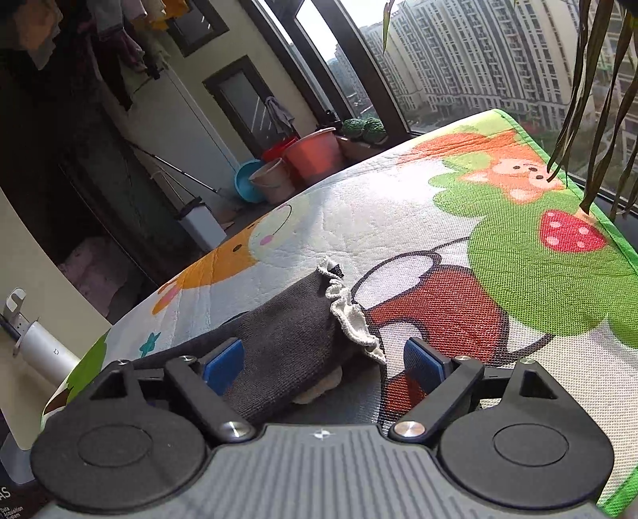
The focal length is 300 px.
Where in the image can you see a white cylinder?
(44, 351)

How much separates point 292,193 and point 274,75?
42.57 inches

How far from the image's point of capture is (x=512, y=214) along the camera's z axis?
19.9 cm

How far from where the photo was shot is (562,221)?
0.552 feet

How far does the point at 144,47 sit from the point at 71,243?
4.930 ft

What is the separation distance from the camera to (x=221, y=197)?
238.5 centimetres

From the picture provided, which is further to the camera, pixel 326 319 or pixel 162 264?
pixel 162 264

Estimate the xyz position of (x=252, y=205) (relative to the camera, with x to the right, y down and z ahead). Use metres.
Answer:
(-0.584, -0.547, 2.389)

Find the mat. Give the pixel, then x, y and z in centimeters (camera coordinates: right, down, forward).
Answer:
(399, 224), at (6.8, -4.2, 25.7)

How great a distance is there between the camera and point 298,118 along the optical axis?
231.4cm

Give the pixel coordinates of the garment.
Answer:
(287, 331)

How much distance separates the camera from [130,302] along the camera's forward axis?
6.524ft

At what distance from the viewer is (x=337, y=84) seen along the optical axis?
1.593m

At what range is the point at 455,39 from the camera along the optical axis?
2.107 feet

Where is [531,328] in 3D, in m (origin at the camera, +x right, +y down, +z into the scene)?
(0.110, 0.030, 0.127)

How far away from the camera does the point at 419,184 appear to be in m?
0.298

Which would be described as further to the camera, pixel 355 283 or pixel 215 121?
pixel 215 121

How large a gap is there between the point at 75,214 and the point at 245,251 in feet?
6.532

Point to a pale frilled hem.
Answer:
[351, 315]

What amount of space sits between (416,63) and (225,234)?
1.811 m
